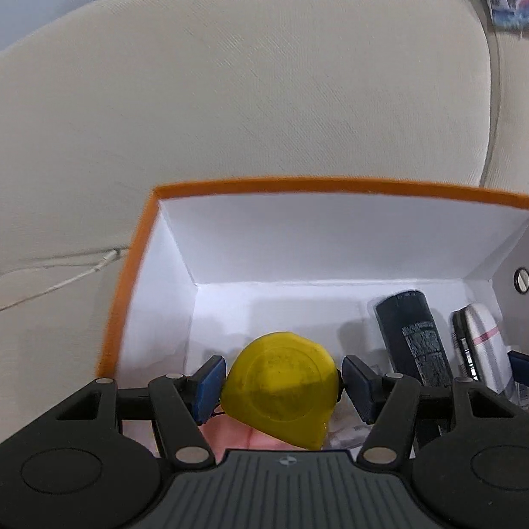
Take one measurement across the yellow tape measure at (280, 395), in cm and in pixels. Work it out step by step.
Physical span ≈ 4.5 cm
Edges: (265, 433), (305, 338)
Span in pixels = √((305 − 265)² + (433 − 338)²) = 103 px
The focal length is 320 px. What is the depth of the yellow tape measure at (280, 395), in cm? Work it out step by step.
Depth = focal length × physical span ÷ span in pixels = 320 × 4.5 ÷ 103 = 14.0 cm
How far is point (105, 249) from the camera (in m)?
0.345
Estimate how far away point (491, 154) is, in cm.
32.3
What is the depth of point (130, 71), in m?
0.233
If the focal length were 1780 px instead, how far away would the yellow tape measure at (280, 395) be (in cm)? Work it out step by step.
Depth = focal length × physical span ÷ span in pixels = 1780 × 4.5 ÷ 103 = 77.8 cm
